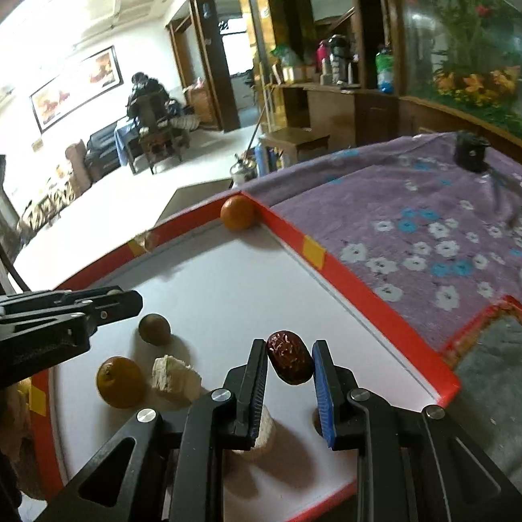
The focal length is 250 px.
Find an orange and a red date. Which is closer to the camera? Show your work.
Orange: pixel (239, 213), depth ~ 22.5 cm
Red date: pixel (290, 357), depth ~ 10.8 cm
Compare the depths: 10.8 < 22.5
Closer to the camera: red date
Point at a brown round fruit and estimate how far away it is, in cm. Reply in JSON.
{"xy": [121, 381], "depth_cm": 11.3}
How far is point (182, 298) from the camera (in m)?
0.188
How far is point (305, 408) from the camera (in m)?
0.126
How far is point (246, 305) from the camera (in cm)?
17.8
